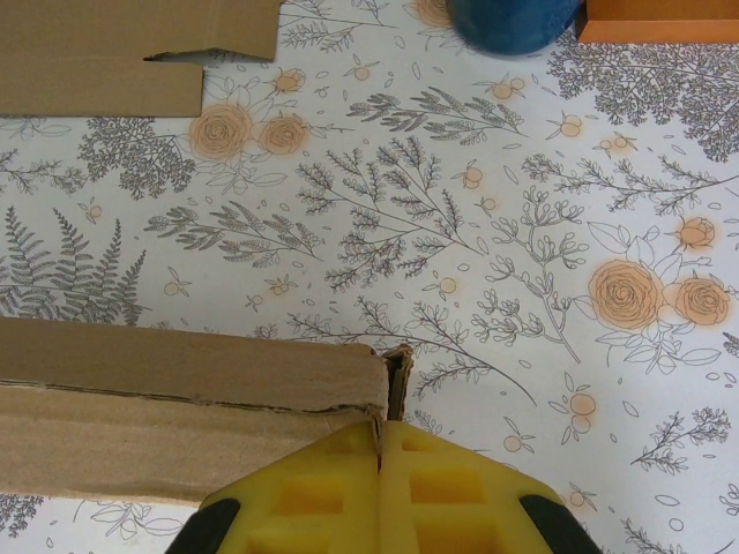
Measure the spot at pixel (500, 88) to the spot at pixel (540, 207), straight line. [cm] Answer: about 8.2 cm
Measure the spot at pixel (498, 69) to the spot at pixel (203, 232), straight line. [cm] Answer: about 21.0 cm
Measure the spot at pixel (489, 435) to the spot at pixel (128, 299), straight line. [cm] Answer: about 21.7 cm
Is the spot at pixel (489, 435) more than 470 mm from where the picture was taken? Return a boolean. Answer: false
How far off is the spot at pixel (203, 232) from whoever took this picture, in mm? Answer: about 270 mm
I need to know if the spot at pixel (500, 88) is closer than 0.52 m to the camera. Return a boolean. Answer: true
